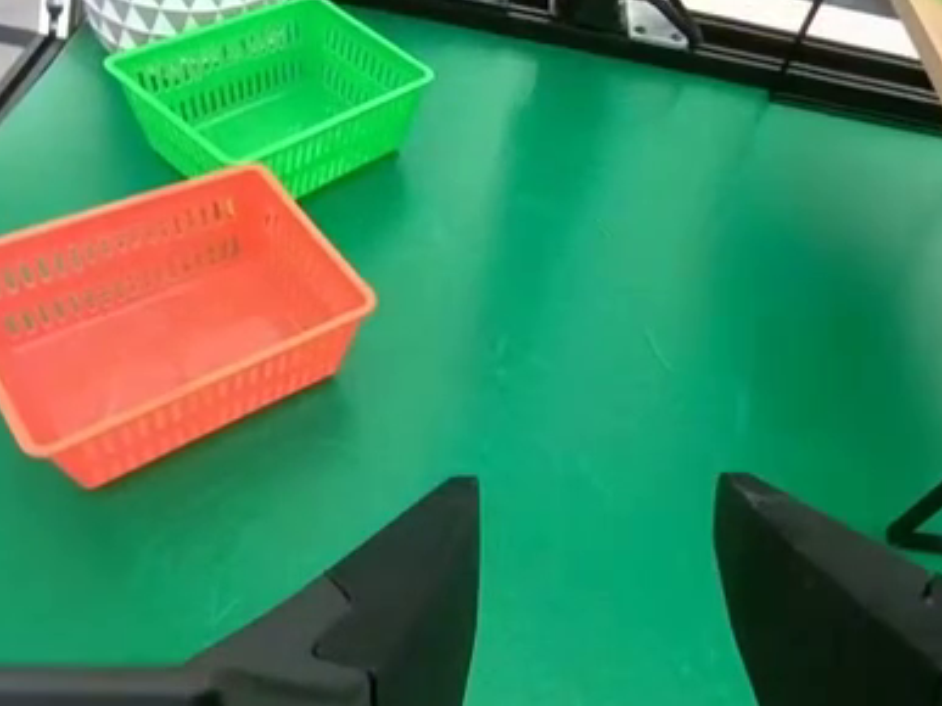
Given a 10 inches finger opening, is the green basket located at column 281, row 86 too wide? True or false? false
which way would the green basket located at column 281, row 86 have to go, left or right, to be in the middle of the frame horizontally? right
